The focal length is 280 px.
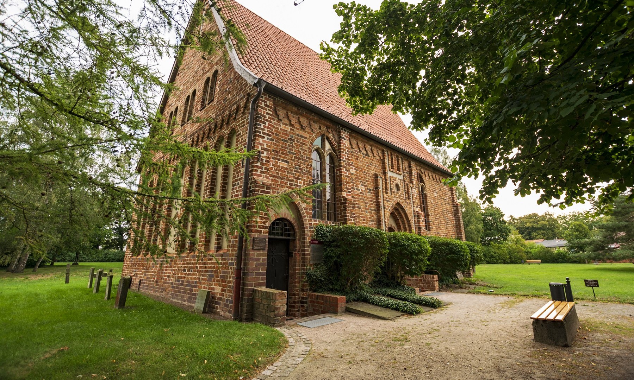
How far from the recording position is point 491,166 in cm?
437

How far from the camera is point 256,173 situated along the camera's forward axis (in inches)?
300

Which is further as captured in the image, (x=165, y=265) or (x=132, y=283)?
(x=132, y=283)

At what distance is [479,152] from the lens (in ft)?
14.1

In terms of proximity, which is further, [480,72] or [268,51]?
[268,51]

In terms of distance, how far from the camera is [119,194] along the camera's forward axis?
357cm

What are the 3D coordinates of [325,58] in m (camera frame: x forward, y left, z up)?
(7.42, -0.22, 3.45)

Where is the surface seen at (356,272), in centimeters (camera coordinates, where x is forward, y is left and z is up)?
(841, -116, -245)

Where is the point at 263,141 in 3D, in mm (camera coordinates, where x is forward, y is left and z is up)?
(8023, 1510, 1381)

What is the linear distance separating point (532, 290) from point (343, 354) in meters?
10.6

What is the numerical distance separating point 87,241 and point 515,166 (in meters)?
5.97

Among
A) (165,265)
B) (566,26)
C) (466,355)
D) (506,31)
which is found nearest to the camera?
(566,26)

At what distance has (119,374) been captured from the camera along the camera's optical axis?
3668mm

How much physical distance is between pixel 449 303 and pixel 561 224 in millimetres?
77319

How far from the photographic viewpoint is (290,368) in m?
4.16

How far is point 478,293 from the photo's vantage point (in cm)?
1146

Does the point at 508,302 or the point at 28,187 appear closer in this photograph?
the point at 28,187

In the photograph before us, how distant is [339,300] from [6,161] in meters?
6.97

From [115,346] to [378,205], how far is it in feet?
31.1

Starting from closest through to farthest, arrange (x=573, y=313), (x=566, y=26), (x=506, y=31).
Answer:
(x=566, y=26) → (x=506, y=31) → (x=573, y=313)

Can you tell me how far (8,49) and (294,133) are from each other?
6.61m

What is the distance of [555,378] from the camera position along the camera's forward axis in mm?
3584

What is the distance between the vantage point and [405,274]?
1050 cm
